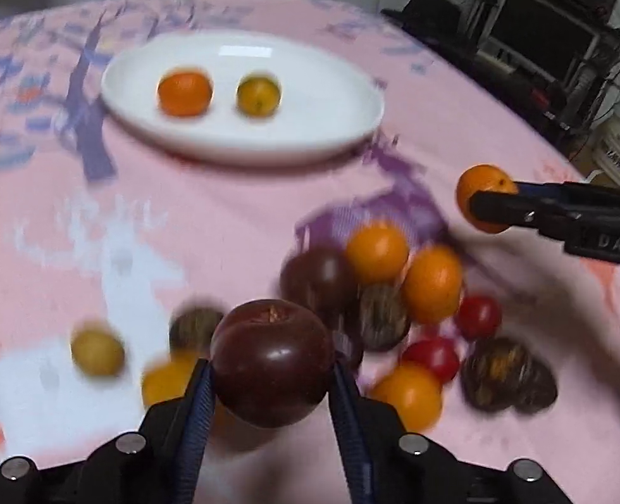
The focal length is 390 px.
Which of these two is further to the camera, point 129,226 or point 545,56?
point 545,56

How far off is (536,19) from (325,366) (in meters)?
1.642

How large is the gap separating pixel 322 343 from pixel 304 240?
13.5 centimetres

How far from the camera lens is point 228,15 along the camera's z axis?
532 millimetres

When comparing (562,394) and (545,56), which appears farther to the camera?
(545,56)

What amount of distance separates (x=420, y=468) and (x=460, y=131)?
0.423 metres

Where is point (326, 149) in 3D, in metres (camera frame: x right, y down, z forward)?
(0.012, -0.073, 0.272)

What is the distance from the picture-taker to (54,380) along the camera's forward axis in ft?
0.475

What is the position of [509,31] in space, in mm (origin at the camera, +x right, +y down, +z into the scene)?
(831, -895, 1249)

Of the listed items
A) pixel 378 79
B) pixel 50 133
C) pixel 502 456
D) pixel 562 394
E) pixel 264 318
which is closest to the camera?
pixel 264 318

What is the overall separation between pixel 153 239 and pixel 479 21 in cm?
172.1

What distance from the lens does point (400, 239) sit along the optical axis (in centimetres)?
22.1

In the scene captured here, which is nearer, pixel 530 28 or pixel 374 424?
pixel 374 424

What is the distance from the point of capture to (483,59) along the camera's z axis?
42.25 inches

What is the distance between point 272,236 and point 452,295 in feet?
0.366

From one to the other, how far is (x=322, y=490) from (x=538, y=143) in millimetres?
518

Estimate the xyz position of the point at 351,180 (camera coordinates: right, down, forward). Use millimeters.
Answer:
(32, -55, 298)

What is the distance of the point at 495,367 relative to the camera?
184 mm

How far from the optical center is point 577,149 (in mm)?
1141

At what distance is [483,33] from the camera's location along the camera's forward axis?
4.464 feet

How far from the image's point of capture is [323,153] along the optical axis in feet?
0.911

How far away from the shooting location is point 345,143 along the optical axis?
27.6 cm

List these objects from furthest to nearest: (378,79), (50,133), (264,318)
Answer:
(378,79) → (50,133) → (264,318)
